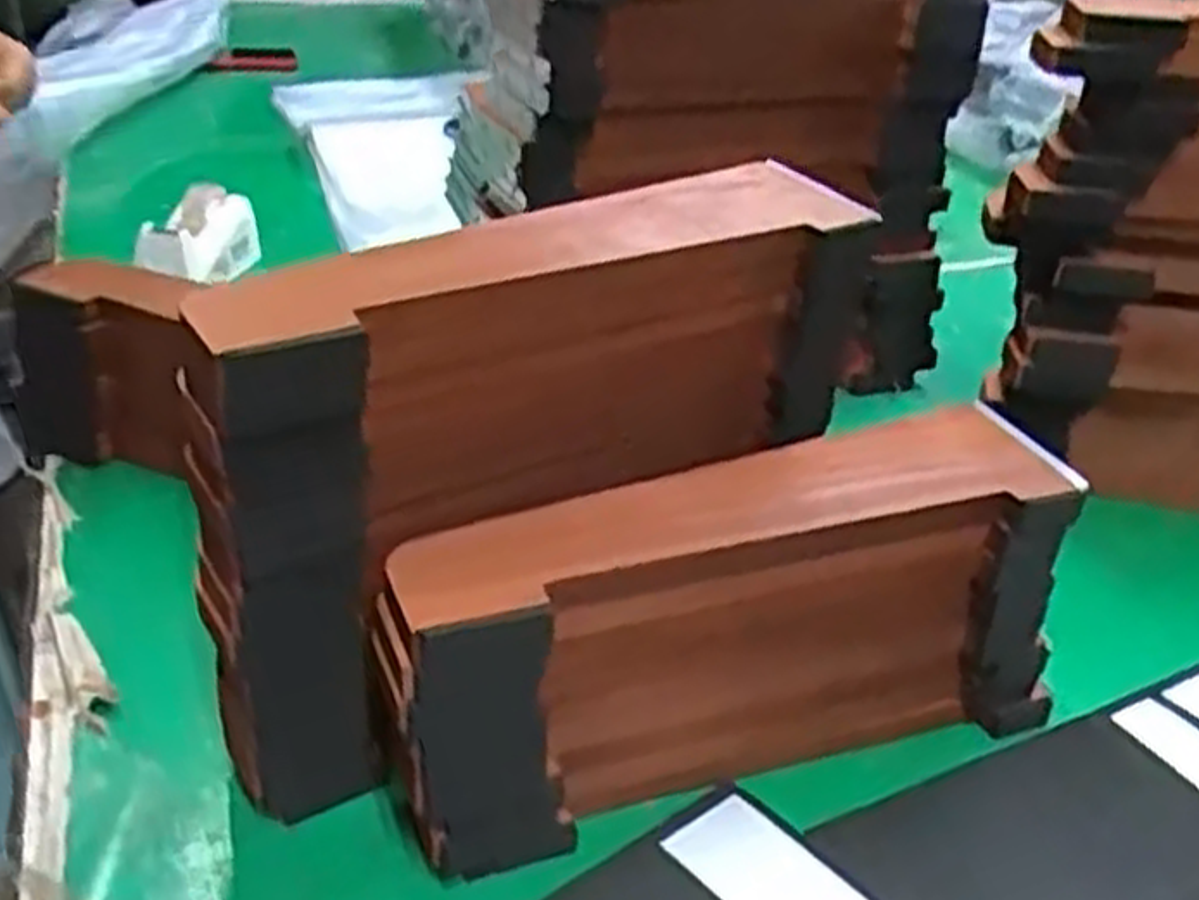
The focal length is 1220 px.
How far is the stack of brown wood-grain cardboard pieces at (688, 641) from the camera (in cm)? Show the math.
Edges: (379, 695), (1082, 503)
True size: about 30.9 cm
Size in pixels = sqrt((1082 - 379)^2 + (695 - 503)^2) = 729 px
Depth = focal length * true size / size in pixels = 1220 * 30.9 / 729 = 51.7 cm
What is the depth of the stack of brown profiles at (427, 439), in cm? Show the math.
Edges: (23, 429), (857, 303)
True size: about 36.2 cm
Size in pixels = sqrt((857 - 23)^2 + (429 - 303)^2) = 843 px
Depth = focal length * true size / size in pixels = 1220 * 36.2 / 843 = 52.4 cm
